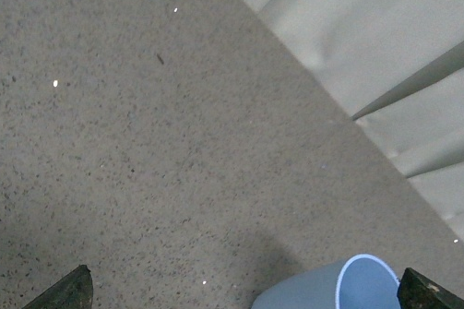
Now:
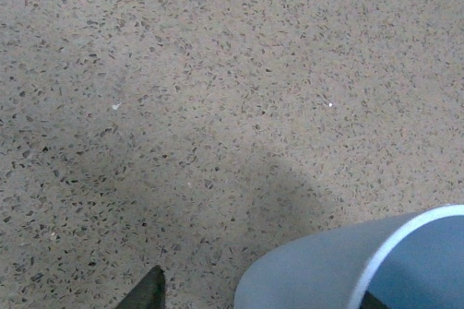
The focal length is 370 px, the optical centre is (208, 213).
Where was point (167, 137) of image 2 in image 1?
[215, 226]
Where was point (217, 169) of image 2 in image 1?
[239, 245]
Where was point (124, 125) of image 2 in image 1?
[195, 218]
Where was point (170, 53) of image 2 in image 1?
[215, 181]
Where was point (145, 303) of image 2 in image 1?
on the gripper
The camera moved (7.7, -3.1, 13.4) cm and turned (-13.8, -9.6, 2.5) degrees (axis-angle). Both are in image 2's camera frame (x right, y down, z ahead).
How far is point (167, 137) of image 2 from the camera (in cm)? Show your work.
Same point in image 1: (215, 226)
Lens distortion: small
Without the rotation = (215, 226) rotated by (13.8, 9.6, -2.5) degrees = (277, 133)
Disparity in x = 277 - 167 = 110 px
Pixels from centre = 277 - 208 = 69 px
Depth = (focal length * move right - pixels from centre * move ahead) / disparity = (370 * 7.7 - 69 * 13.4) / 110 = (2849 - 924.6) / 110 = 1924.4 / 110 = 17.5 cm
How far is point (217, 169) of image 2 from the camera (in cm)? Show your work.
Same point in image 1: (239, 245)
Lens distortion: small
Without the rotation = (239, 245) rotated by (13.8, 9.6, -2.5) degrees = (303, 152)
Disparity in x = 303 - 217 = 86 px
Pixels from centre = 303 - 208 = 95 px
Depth = (focal length * move right - pixels from centre * move ahead) / disparity = (370 * 7.7 - 95 * 13.4) / 86 = (2849 - 1273) / 86 = 1576 / 86 = 18.3 cm
